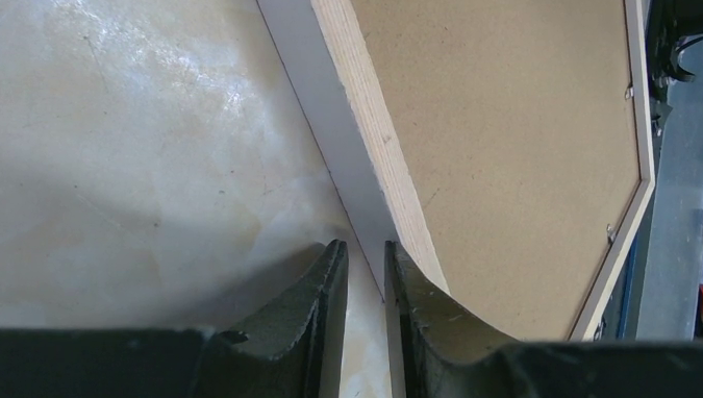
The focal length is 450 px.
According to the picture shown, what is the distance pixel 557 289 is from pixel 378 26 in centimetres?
21.3

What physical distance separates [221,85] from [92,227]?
0.05 metres

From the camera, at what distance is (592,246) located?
1.071 ft

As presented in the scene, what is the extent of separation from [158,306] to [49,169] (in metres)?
0.04

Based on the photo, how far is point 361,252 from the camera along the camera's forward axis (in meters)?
0.16

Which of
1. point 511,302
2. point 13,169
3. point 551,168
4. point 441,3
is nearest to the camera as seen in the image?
point 13,169

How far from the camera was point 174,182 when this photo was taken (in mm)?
112

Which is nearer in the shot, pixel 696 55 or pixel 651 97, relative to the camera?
pixel 651 97

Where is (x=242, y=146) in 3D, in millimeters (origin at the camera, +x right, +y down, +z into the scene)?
(-30, -15, 125)

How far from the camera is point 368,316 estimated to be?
167 mm

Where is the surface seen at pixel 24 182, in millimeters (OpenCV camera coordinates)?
(-65, -3, 91)

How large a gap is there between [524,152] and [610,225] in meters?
0.17

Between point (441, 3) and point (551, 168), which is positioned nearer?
point (441, 3)

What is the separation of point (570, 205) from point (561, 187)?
0.02 meters

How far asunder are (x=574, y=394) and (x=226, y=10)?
11.9 cm

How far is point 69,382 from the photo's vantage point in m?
0.03

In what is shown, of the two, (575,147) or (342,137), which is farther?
(575,147)

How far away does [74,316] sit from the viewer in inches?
3.87

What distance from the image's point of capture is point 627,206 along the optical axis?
0.39 meters

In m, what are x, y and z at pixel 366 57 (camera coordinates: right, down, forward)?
(0.004, -0.041, 0.130)

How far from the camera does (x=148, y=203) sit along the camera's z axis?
0.355 feet

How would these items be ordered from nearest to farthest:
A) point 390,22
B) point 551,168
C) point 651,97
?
point 390,22
point 551,168
point 651,97

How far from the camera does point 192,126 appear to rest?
0.376 ft
